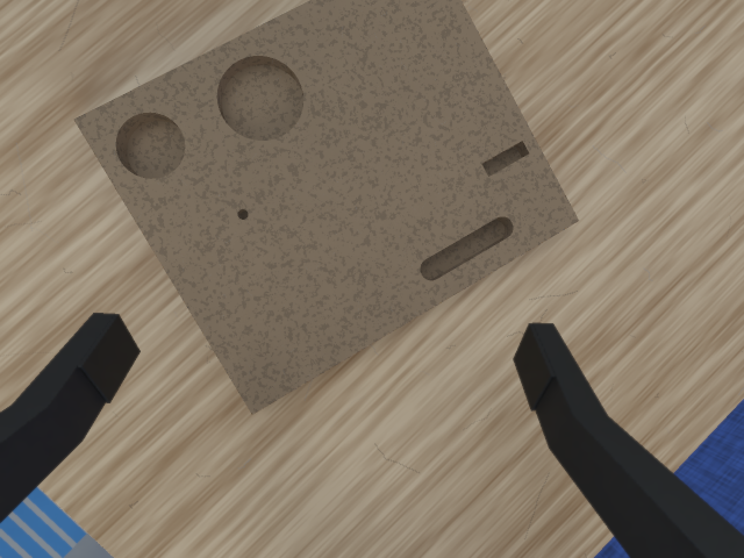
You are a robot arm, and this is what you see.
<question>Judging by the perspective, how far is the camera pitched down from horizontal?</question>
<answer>Around 85 deg</answer>
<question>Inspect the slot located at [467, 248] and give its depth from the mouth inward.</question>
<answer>Around 1.0 cm</answer>
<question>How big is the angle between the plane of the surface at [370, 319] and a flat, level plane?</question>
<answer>Around 0 deg</answer>
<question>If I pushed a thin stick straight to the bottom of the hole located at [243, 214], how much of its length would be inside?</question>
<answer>Around 0.5 cm</answer>
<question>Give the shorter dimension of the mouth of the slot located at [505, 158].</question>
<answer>Around 0.8 cm</answer>
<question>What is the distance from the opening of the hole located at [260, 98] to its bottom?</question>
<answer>Around 0.8 cm</answer>
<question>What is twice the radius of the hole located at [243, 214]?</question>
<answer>Around 0.5 cm</answer>
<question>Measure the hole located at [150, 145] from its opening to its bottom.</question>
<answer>Around 1.0 cm</answer>
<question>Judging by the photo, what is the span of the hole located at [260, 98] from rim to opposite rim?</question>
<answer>Around 4.1 cm</answer>
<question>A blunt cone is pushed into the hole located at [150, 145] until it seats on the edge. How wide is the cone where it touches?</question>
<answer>Around 3.2 cm</answer>
